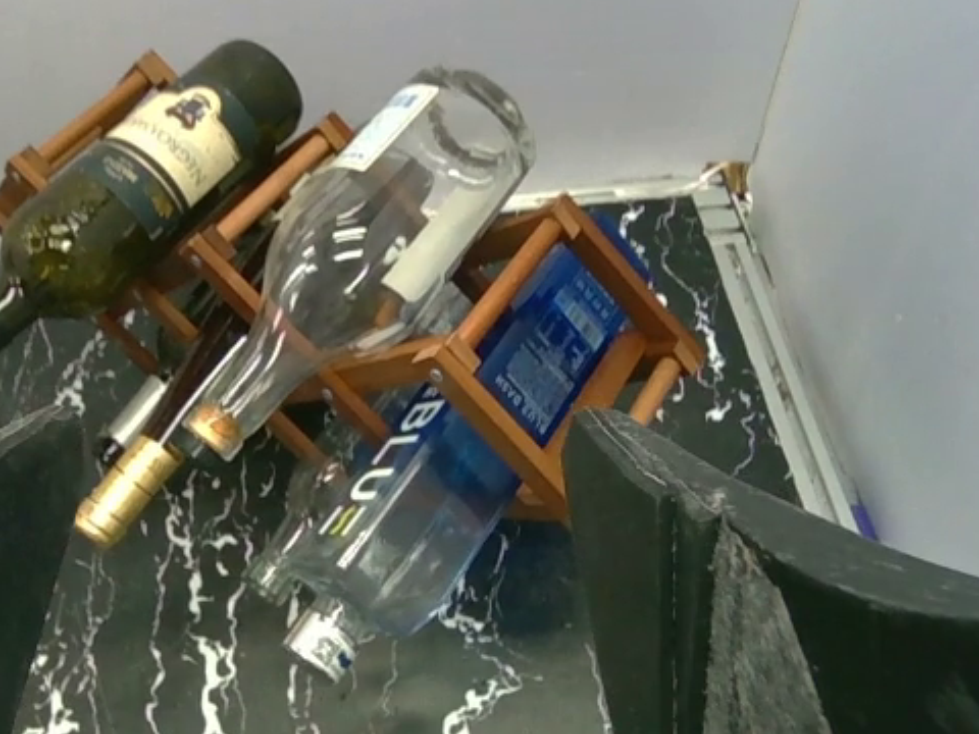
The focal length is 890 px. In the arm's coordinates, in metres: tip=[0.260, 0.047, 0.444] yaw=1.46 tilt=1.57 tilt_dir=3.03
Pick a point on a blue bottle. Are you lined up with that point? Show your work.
Blue bottle: at (390, 543)
Spot straight below the gripper: below the image
Gap right in the image ~ -0.013 m
Gap up in the image ~ 0.108 m
Image right, in the arm's axes = (cos(yaw), sin(yaw)) = (cos(1.46), sin(1.46)) = (0.111, 0.994)
Image up, in the arm's axes = (-sin(yaw), cos(yaw)) = (-0.994, 0.111)
Move = gap right * image right + gap up * image up = -0.013 * (0.111, 0.994) + 0.108 * (-0.994, 0.111) = (-0.109, -0.001) m
New position = tip + move = (0.260, 0.047) + (-0.109, -0.001) = (0.151, 0.046) m
Distance to move = sqrt((-0.109)**2 + (-0.001)**2) = 0.109 m
Lined up (within 0.02 m)? 0.109 >= 0.02, so no
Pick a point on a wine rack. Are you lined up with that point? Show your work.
Wine rack: at (653, 353)
Spot straight below the gripper: below the image
Gap right in the image ~ 0.136 m
Gap up in the image ~ 0.217 m
Image right, in the arm's axes = (cos(yaw), sin(yaw)) = (cos(1.46), sin(1.46)) = (0.111, 0.994)
Image up, in the arm's axes = (-sin(yaw), cos(yaw)) = (-0.994, 0.111)
Move = gap right * image right + gap up * image up = 0.136 * (0.111, 0.994) + 0.217 * (-0.994, 0.111) = (-0.201, 0.159) m
New position = tip + move = (0.260, 0.047) + (-0.201, 0.159) = (0.059, 0.206) m
Distance to move = sqrt((-0.201)**2 + 0.159**2) = 0.256 m
Lined up (within 0.02 m)? 0.256 >= 0.02, so no
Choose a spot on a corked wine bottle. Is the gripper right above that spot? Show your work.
Corked wine bottle: at (149, 180)
Spot straight below the gripper: below the image
Gap right in the image ~ -0.136 m
Gap up in the image ~ 0.302 m
Image right, in the arm's axes = (cos(yaw), sin(yaw)) = (cos(1.46), sin(1.46)) = (0.111, 0.994)
Image up, in the arm's axes = (-sin(yaw), cos(yaw)) = (-0.994, 0.111)
Move = gap right * image right + gap up * image up = -0.136 * (0.111, 0.994) + 0.302 * (-0.994, 0.111) = (-0.315, -0.102) m
New position = tip + move = (0.260, 0.047) + (-0.315, -0.102) = (-0.055, -0.055) m
Distance to move = sqrt((-0.315)**2 + (-0.102)**2) = 0.331 m
Lined up (within 0.02 m)? 0.331 >= 0.02, so no
